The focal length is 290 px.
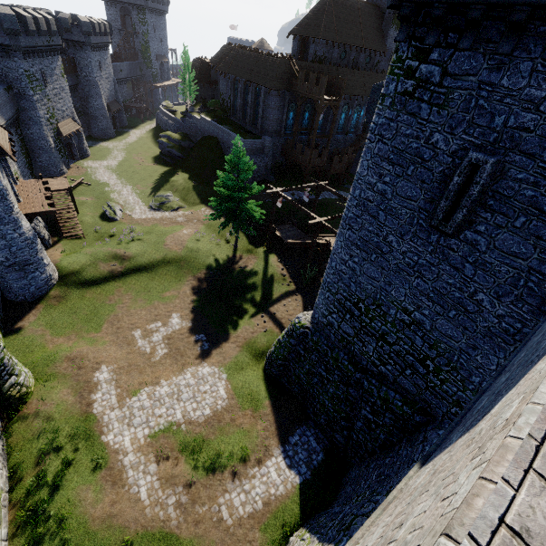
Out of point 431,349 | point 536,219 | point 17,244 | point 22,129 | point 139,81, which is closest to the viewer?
point 536,219

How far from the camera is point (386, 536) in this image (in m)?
2.20

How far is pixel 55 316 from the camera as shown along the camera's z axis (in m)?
21.9

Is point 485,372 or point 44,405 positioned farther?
point 44,405

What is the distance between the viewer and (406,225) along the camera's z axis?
10353 mm

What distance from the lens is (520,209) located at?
25.0 feet

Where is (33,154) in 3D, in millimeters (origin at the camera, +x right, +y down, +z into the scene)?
(-31138, -15400, 38056)

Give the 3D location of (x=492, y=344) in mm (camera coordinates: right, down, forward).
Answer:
(6958, 2270, 9106)

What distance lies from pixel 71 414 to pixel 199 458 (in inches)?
300

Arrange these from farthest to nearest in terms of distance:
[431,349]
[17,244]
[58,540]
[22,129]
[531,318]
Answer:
1. [22,129]
2. [17,244]
3. [58,540]
4. [431,349]
5. [531,318]

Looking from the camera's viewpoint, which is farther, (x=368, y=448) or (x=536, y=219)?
(x=368, y=448)

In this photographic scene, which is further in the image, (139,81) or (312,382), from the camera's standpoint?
(139,81)

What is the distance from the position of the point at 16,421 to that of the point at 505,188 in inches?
920

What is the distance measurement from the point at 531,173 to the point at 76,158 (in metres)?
55.5

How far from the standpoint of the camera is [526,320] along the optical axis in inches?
322

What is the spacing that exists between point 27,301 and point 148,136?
4818 centimetres

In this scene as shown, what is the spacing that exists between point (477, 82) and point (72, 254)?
30713 millimetres

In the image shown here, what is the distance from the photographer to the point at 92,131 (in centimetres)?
5448

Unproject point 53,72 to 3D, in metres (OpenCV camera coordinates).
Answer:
(-29.02, -26.52, 38.87)

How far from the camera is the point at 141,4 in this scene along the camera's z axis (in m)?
64.3

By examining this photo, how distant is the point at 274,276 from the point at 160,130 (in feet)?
160

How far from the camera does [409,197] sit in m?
9.97

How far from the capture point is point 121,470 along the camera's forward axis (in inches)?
564
